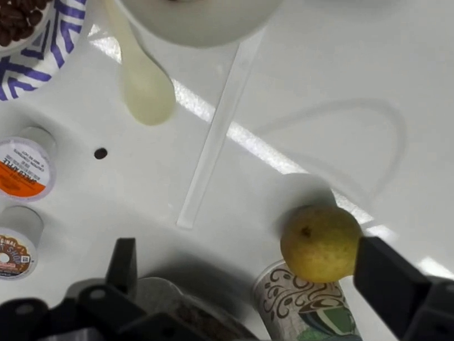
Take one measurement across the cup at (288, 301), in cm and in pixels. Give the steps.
Real size ≈ 8.6 cm
Endpoints: (252, 300), (347, 304)
Size in the image = sqrt((347 - 252)^2 + (304 - 300)^2) = 95 px
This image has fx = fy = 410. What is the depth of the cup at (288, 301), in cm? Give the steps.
Depth = focal length * real size / size in the image = 410 * 8.6 / 95 = 37.1 cm
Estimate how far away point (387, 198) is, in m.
0.360
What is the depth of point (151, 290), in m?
0.360
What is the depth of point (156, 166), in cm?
33.9
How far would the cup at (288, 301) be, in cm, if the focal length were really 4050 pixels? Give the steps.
Depth = focal length * real size / size in the image = 4050 * 8.6 / 95 = 366.6 cm
